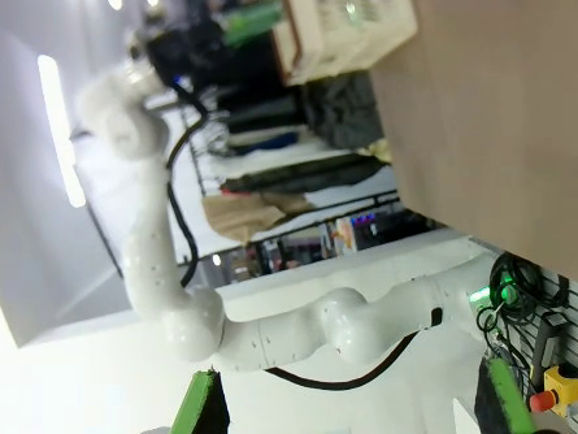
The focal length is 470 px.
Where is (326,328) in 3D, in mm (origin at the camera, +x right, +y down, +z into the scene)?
(74, 224, 929)

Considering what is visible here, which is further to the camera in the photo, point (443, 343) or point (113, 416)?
point (443, 343)

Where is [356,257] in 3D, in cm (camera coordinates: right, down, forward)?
(31.4, 19.1, 217.2)

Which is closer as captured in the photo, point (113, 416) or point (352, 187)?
point (113, 416)

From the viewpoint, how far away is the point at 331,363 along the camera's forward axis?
1.936 metres

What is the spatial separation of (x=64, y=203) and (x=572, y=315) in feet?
8.018

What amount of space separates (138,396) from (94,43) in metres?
1.742

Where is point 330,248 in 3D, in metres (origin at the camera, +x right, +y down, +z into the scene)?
(0.304, 0.234, 3.450)

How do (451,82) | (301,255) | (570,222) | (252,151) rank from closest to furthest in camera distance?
(570,222) → (451,82) → (252,151) → (301,255)

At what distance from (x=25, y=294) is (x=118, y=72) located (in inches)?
59.68

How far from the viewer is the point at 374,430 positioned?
209.8 cm

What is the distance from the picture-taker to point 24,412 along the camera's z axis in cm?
169.3

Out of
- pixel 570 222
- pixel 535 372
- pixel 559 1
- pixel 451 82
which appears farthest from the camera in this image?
pixel 535 372

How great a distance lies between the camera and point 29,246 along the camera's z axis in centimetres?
209.3

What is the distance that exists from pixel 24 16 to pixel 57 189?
96.9cm

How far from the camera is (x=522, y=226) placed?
0.548m

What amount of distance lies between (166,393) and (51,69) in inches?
67.58

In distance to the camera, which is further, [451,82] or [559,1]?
[451,82]

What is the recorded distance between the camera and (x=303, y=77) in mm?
984

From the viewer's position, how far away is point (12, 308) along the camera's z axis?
1741mm

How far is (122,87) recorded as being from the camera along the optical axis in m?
0.796

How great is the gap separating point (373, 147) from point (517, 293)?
1265 mm

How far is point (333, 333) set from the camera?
3.016ft
